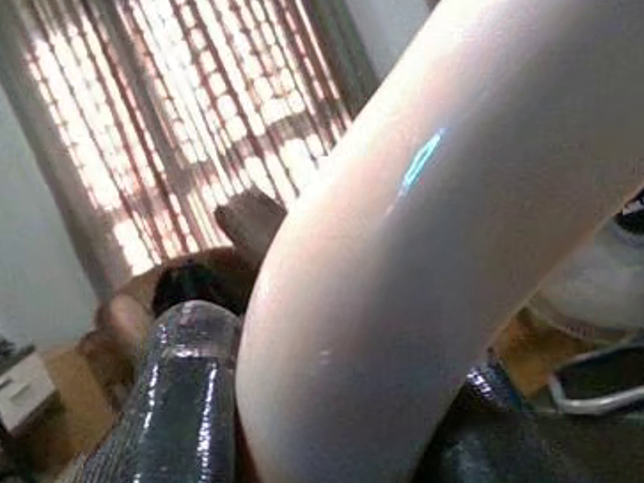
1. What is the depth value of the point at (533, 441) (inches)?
2.6
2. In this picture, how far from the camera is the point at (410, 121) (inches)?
2.5
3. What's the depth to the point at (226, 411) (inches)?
2.7
